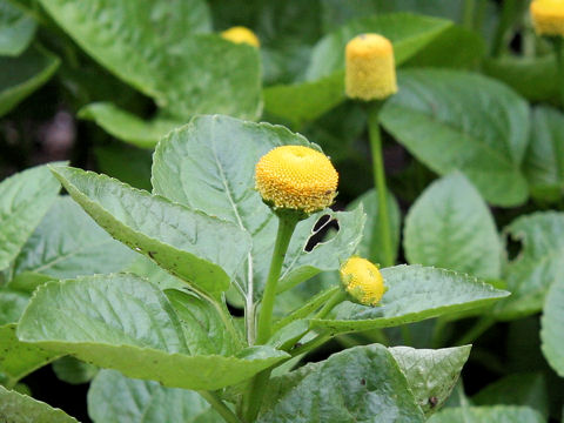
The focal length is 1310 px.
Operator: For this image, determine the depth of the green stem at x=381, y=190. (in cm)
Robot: approximately 44.6cm
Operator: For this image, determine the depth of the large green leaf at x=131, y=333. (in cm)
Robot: approximately 29.2cm
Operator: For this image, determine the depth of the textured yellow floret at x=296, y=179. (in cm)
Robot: approximately 28.5cm
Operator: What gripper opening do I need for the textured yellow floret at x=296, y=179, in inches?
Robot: approximately 0.7in
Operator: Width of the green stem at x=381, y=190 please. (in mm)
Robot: approximately 3mm
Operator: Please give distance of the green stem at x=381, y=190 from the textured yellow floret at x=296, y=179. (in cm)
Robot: approximately 16.4cm
